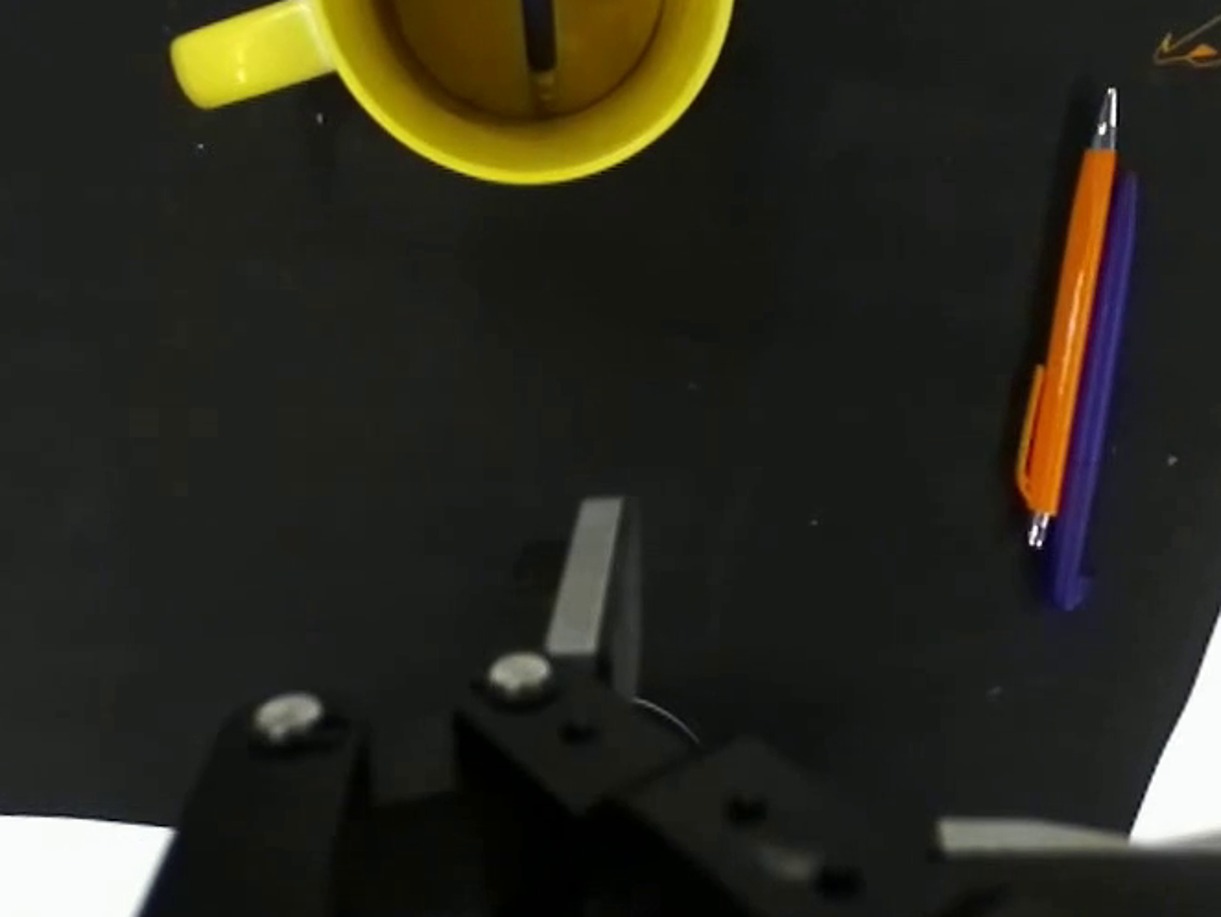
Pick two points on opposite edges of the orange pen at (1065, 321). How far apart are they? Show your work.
True span ≈ 13.6 cm
Edge pixels: (1028, 538), (1103, 100)
Span in pixels = sqrt((1103 - 1028)^2 + (538 - 100)^2) = 444 px
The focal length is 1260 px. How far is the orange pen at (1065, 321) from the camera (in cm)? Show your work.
Depth = focal length * true span / span in pixels = 1260 * 13.6 / 444 = 38.6 cm
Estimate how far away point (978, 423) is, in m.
0.388
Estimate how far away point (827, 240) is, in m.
0.364
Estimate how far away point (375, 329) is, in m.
0.354
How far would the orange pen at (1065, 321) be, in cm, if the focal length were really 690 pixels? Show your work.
Depth = focal length * true span / span in pixels = 690 * 13.6 / 444 = 21.1 cm
